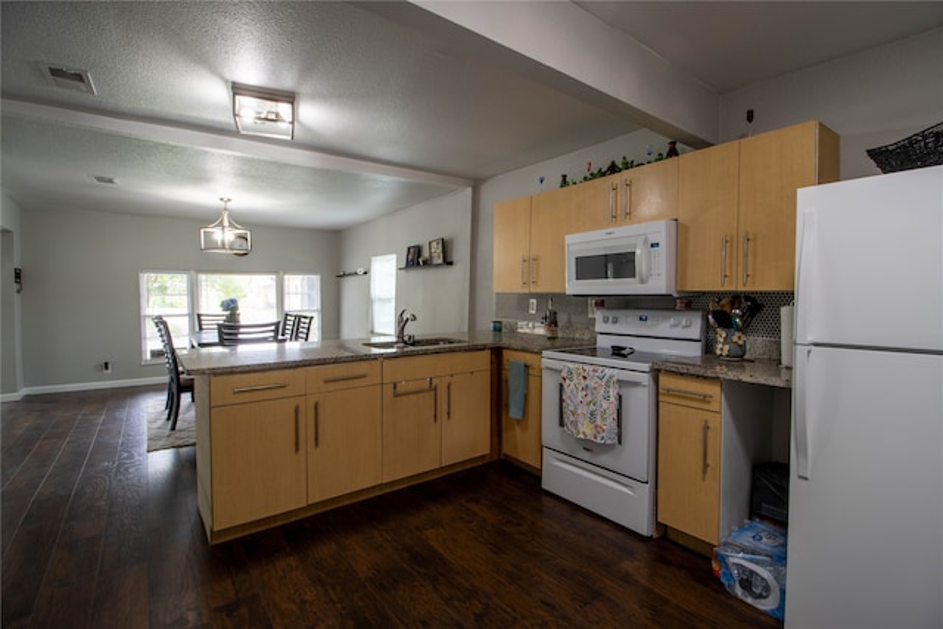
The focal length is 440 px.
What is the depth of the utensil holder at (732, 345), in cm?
240.8
